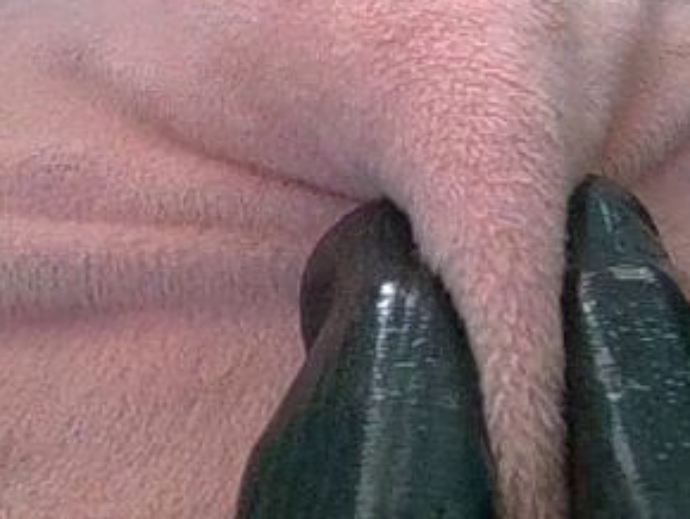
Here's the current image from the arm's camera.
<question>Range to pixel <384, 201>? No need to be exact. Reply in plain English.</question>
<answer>Roughly 83 mm.</answer>
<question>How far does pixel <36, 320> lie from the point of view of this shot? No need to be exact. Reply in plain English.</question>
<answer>About 111 mm.</answer>
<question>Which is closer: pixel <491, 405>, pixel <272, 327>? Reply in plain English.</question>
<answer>Pixel <491, 405> is closer.</answer>
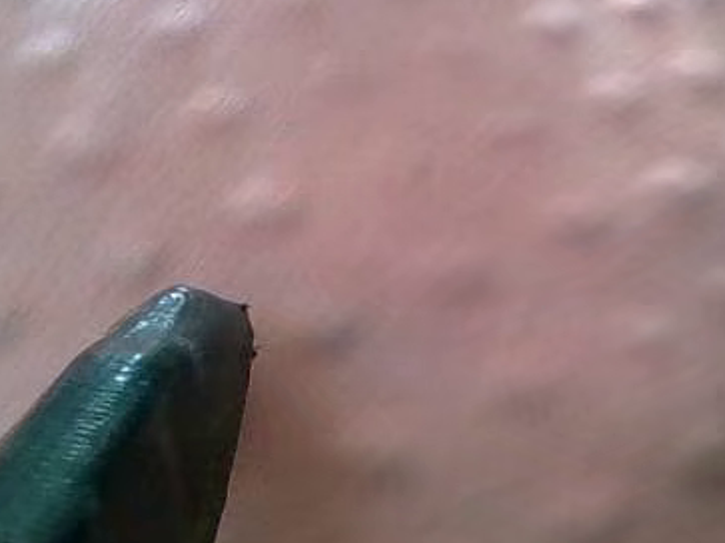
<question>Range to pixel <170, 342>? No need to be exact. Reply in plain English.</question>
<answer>Roughly 82 mm.</answer>
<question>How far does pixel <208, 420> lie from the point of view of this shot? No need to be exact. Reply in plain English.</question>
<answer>About 87 mm.</answer>
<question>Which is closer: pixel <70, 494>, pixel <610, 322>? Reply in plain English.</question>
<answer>Pixel <70, 494> is closer.</answer>
